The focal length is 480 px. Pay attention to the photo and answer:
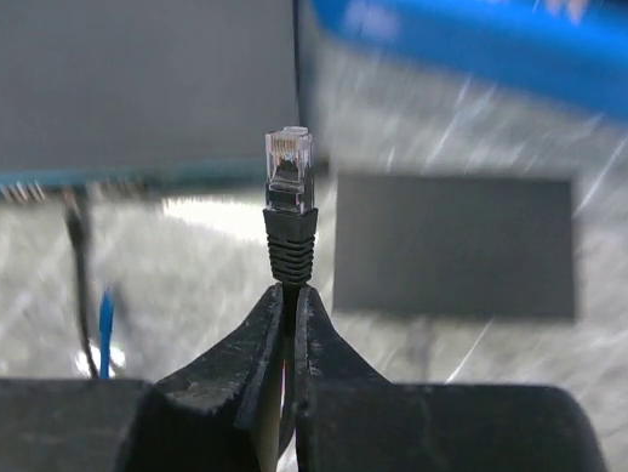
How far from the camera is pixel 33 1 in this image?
1.125ft

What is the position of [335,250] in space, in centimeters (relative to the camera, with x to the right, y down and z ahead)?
(1.4, 1.0, 32.0)

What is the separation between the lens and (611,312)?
326 millimetres

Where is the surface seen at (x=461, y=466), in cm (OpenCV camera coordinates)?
(0.9, 1.5, 3.0)

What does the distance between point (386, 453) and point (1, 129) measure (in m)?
0.384

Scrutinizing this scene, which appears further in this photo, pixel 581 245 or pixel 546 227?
pixel 581 245

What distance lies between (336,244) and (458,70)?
15.4 cm

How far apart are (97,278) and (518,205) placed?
304mm

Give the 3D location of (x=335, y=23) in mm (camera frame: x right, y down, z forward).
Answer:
(15, -150, 337)

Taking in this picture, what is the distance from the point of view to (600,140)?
13.54 inches

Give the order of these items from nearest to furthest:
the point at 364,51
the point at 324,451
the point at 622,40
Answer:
the point at 324,451, the point at 622,40, the point at 364,51

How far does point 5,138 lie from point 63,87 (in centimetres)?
5.4

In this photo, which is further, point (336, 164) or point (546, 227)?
point (336, 164)

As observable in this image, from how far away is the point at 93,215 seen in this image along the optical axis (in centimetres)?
36.2

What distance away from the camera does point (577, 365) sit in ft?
1.056

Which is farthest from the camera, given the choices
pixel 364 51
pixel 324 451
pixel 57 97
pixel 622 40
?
pixel 364 51

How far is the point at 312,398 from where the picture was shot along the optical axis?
34 mm

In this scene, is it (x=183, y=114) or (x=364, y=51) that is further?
(x=364, y=51)

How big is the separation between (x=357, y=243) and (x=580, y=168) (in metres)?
0.172

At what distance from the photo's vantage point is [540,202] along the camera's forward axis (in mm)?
315

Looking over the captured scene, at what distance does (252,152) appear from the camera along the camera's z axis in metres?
0.315

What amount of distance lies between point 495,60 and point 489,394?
1.040 ft

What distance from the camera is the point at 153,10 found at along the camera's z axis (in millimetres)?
335
